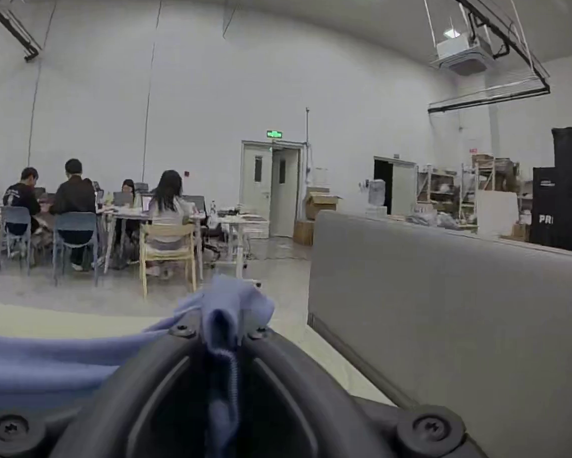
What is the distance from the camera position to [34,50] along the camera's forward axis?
3335 millimetres

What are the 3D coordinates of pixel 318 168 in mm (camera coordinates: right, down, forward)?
(820, -1438, 6812)

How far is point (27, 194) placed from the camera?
2.203 meters

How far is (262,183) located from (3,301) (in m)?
5.414

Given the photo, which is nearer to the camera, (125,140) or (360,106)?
(125,140)

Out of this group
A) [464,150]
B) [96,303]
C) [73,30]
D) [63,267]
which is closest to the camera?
[96,303]

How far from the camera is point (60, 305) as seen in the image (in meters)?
1.887

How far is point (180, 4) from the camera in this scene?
15.760ft

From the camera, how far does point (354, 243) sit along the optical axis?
1029 mm

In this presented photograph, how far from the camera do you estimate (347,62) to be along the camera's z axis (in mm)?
6839

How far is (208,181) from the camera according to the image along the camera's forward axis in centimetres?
571.2

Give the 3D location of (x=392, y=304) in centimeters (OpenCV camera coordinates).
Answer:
(33.0, 22.9, 82.6)

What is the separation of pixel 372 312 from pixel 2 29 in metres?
8.322

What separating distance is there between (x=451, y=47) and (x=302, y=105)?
145.75 inches

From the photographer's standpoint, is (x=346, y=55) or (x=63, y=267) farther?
(x=346, y=55)

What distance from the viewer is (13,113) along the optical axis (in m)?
3.627

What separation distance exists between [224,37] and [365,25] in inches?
153.72

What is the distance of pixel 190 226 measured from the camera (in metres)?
2.720

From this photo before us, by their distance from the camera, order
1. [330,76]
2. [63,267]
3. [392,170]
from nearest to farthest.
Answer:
[63,267] < [330,76] < [392,170]

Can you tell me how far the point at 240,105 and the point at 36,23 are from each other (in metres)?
5.336

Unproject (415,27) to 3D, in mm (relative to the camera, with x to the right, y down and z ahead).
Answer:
(3898, -5198, 6081)

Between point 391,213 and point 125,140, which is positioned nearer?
point 125,140

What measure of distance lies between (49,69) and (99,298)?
531.9 cm
